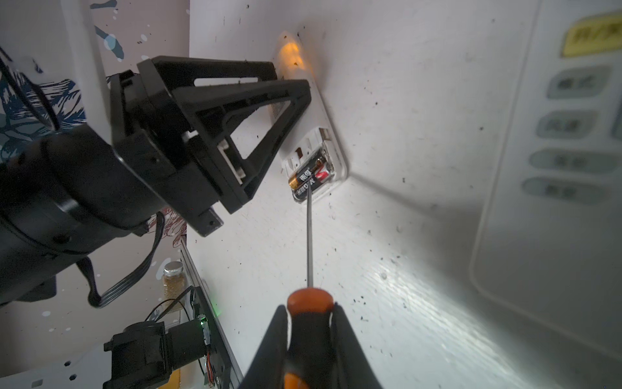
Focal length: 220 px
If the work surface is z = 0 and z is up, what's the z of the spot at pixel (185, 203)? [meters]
0.089
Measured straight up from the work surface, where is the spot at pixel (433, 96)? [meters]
0.000
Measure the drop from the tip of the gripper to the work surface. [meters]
0.054
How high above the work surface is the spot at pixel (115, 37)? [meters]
0.125
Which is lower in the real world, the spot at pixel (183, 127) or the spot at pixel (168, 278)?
spot at pixel (168, 278)
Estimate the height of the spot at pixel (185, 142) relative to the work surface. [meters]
0.089
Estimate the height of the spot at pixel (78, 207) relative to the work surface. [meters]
0.131
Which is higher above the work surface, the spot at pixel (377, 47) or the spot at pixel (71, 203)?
spot at pixel (71, 203)
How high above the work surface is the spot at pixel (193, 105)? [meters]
0.088
